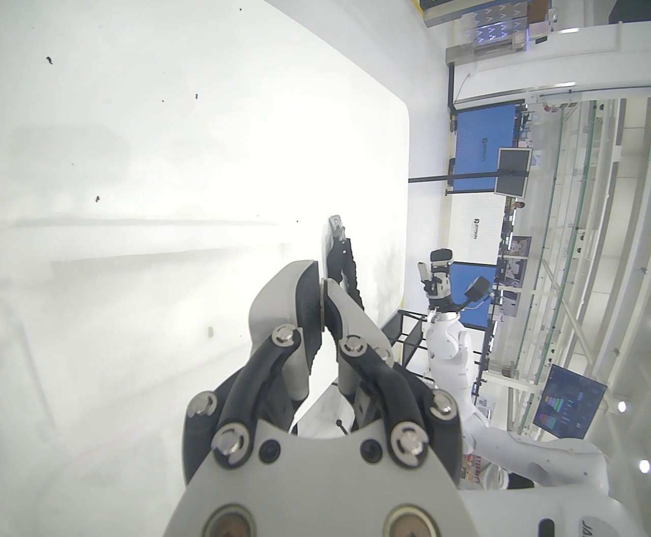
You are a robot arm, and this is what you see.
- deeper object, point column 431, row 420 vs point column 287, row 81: Point column 287, row 81
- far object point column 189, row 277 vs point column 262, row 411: Point column 189, row 277
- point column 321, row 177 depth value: 387mm
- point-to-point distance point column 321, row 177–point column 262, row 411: 374mm
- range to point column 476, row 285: 540mm
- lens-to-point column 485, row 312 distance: 3994mm
